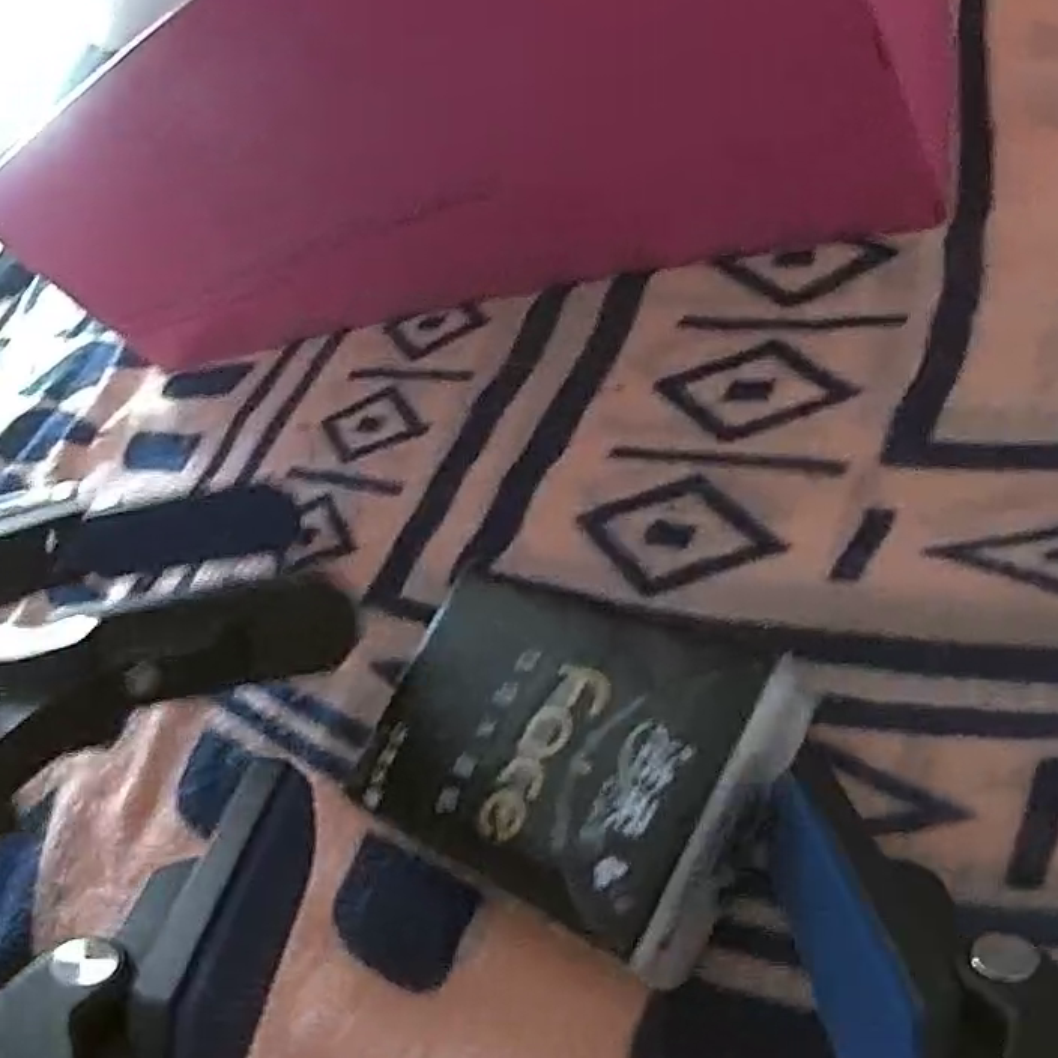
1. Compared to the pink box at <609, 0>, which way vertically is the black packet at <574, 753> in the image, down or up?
Down.
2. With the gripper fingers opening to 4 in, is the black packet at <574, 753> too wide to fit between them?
No.
